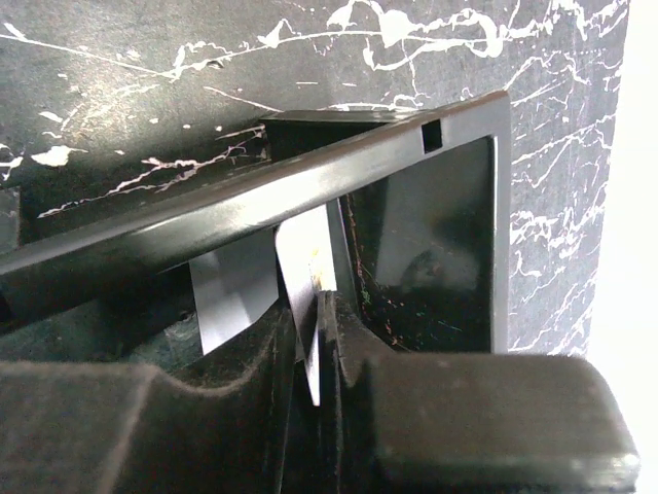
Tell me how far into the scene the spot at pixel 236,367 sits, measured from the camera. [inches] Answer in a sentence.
The camera sees the spot at pixel 236,367 at a depth of 3.0 in.
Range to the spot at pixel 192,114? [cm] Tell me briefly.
The spot at pixel 192,114 sits 13.7 cm from the camera.
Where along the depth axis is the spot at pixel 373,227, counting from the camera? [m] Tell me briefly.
The spot at pixel 373,227 sits 0.170 m from the camera.
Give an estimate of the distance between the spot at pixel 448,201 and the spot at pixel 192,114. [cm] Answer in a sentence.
The direct distance between the spot at pixel 448,201 and the spot at pixel 192,114 works out to 9.1 cm.
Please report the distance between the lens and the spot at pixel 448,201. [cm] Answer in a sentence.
Relative to the camera, the spot at pixel 448,201 sits at a depth of 13.2 cm.
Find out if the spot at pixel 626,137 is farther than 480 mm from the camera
No
